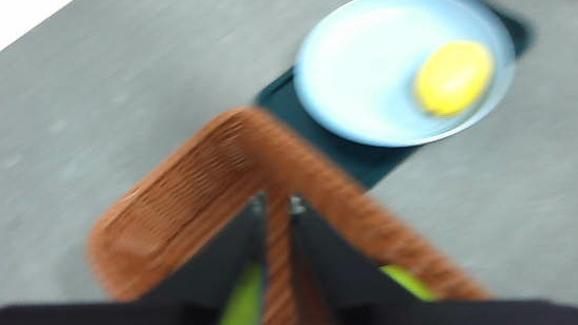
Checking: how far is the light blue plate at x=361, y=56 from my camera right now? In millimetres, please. About 532 millimetres.
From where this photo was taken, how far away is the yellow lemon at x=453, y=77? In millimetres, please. About 438 millimetres.
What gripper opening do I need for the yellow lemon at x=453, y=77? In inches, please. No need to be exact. About 3 inches.
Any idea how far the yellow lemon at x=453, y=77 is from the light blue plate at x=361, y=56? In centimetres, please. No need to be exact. About 12 centimetres.
